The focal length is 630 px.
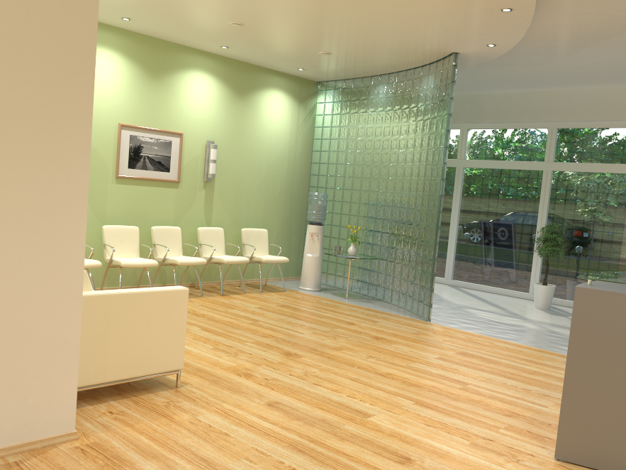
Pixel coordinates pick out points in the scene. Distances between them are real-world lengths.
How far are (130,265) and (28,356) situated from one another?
425cm

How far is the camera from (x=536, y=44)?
25.3ft

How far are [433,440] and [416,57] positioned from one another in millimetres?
5587

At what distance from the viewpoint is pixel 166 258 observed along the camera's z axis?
26.8 feet

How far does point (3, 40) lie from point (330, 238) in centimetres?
760

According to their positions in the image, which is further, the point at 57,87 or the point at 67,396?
the point at 67,396

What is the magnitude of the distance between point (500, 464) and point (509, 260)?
7.78m

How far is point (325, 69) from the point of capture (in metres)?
9.52

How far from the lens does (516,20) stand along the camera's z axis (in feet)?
20.6

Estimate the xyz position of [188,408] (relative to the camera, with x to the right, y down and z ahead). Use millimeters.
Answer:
(-830, 1160, 4165)

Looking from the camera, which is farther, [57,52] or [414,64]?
[414,64]

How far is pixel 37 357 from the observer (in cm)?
331

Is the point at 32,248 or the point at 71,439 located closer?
the point at 32,248

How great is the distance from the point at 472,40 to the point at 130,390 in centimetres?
527

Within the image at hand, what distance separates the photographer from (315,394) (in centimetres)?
471

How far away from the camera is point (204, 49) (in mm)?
8731

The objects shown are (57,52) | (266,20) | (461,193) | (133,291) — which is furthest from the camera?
(461,193)

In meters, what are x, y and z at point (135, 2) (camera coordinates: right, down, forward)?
(-1.89, -2.47, 6.67)

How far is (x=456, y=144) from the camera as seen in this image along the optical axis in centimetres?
1183

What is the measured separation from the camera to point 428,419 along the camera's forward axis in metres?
4.39

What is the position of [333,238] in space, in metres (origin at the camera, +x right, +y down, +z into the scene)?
(0.33, 0.06, 10.28)

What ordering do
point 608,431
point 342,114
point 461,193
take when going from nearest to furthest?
point 608,431, point 342,114, point 461,193

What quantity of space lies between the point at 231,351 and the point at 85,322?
1.98m
